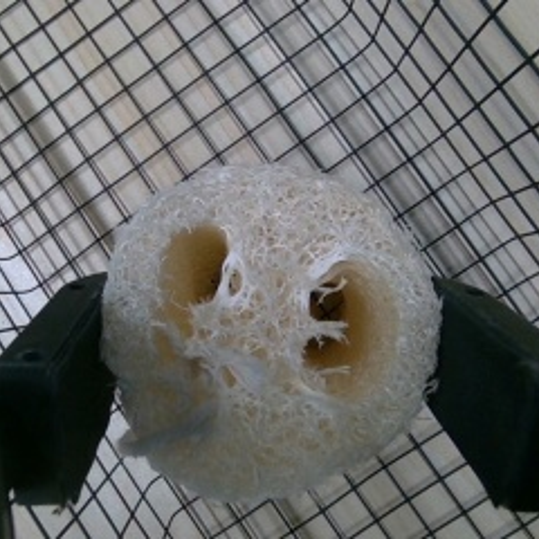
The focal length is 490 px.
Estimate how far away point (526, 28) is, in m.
0.160
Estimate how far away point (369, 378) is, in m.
0.080
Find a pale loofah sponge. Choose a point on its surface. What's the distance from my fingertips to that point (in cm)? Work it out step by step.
Where the fingertips would meet: at (257, 297), depth ≈ 11.2 cm
Pale loofah sponge: at (270, 302), depth ≈ 7.8 cm
Forward = object depth - fingertip depth = 7.8 - 11.2 = -3.4 cm
Right of the fingertips ≈ -0.1 cm
Down from the fingertips ≈ -0.1 cm
Distance = √(forward² + right² + down²) = √((-3.4)² + (-0.1)² + (-0.1)²) = 3.4 cm
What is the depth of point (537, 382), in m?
0.064
